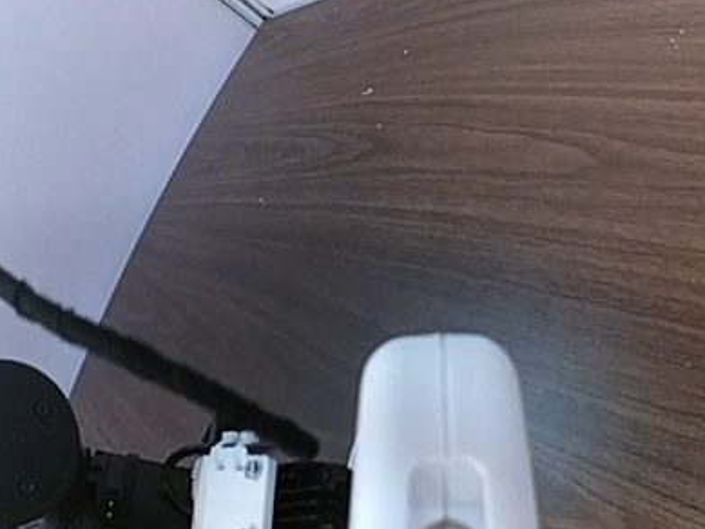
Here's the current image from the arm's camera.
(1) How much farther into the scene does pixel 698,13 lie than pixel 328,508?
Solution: 0.123 m
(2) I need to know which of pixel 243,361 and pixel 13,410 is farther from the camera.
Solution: Pixel 243,361
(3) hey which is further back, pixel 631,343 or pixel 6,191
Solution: Pixel 6,191
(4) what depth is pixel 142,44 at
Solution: 0.804 m
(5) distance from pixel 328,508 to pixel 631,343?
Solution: 0.161 m
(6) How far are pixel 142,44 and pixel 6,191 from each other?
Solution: 0.274 m
